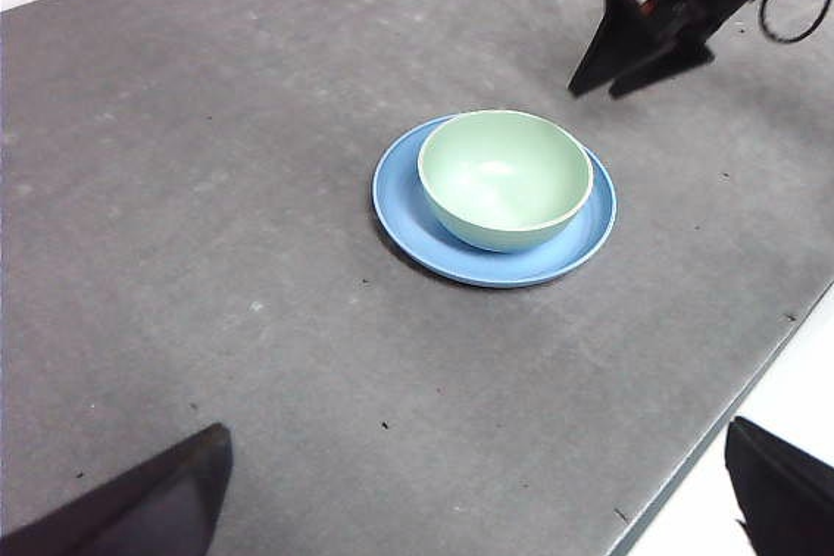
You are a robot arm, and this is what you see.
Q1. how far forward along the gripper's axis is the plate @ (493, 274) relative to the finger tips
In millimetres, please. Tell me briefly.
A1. Around 374 millimetres to go.

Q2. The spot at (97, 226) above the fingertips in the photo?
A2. Yes.

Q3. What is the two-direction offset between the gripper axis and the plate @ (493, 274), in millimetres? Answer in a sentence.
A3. The gripper should go 8 millimetres right and 105 millimetres down.

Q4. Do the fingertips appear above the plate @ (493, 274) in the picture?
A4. No.

